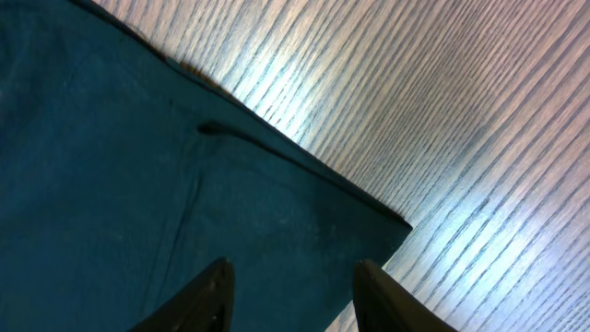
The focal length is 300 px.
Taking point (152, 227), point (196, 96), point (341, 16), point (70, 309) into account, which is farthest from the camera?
point (70, 309)

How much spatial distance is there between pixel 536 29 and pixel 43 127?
1.093ft

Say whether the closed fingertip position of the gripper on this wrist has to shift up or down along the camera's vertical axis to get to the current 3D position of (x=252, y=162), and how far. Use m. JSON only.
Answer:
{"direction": "up", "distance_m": 0.036}

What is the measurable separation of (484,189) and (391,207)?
58 mm

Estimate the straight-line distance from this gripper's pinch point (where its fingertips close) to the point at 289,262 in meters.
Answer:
0.125

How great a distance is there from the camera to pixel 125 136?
0.215m

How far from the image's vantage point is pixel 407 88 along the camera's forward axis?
181mm

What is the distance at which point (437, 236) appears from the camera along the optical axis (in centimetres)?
19.6

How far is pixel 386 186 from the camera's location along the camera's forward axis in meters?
0.194

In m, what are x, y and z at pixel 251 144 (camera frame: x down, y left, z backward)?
(-0.014, 0.028, -0.203)

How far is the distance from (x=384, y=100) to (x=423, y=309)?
0.145 meters

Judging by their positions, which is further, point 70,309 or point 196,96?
point 70,309

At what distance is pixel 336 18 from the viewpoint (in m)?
0.180

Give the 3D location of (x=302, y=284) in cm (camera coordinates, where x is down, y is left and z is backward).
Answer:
(8.7, -0.8, -21.7)

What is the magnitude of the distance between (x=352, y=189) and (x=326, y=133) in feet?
0.134

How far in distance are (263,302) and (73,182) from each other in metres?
0.173

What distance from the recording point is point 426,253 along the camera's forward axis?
0.199 meters

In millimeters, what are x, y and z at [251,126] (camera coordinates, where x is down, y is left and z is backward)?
(-25, 27, -200)

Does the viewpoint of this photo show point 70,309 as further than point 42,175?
Yes

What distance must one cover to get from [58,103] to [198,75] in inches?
4.44

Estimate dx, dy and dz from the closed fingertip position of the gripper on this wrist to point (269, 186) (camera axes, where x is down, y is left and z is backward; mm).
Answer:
(-20, 15, -112)

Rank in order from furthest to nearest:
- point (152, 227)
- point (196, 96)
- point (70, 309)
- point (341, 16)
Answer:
1. point (70, 309)
2. point (152, 227)
3. point (196, 96)
4. point (341, 16)

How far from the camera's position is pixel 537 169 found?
179 mm

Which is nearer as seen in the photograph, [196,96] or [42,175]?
[196,96]

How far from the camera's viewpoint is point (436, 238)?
0.644ft

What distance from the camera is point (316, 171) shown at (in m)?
0.199

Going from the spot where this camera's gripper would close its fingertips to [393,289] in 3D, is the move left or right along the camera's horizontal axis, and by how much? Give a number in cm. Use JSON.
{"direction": "right", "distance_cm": 2.4}
